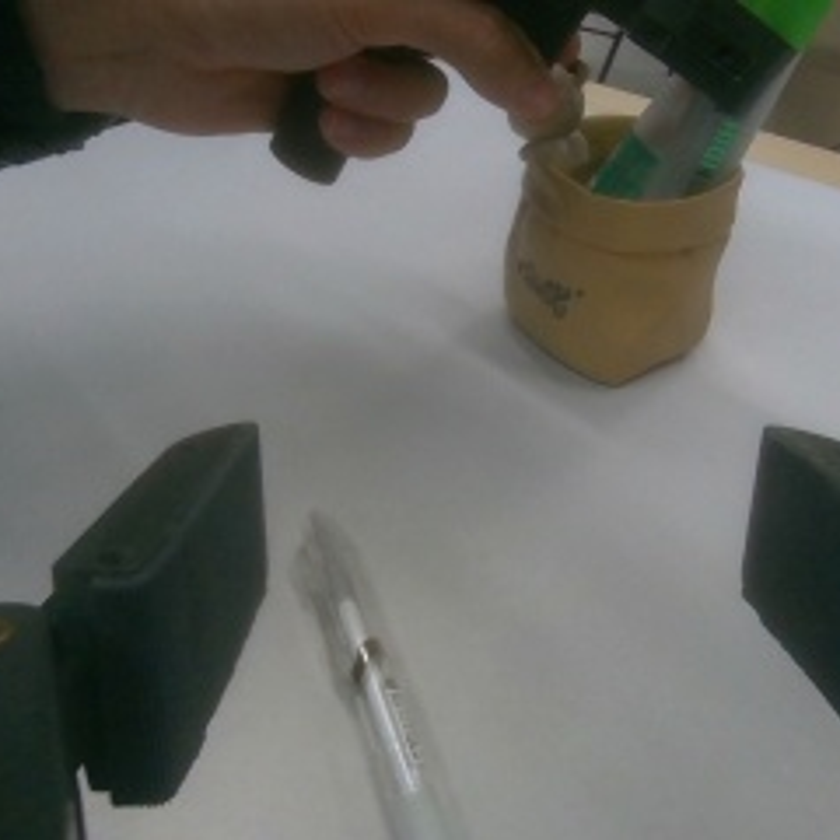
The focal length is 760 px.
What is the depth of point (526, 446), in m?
0.27
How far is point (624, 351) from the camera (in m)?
0.28
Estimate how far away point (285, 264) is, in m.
0.37
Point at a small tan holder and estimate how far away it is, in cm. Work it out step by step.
Location: (610, 260)
Edge pixels: (515, 227), (713, 273)
Apparent size = sqrt((713 - 515)^2 + (273 - 227)^2) = 203 px
Physical size: about 7.4 cm
Distance = focal length * physical size / apparent size = 760 * 7.4 / 203 = 27.7 cm
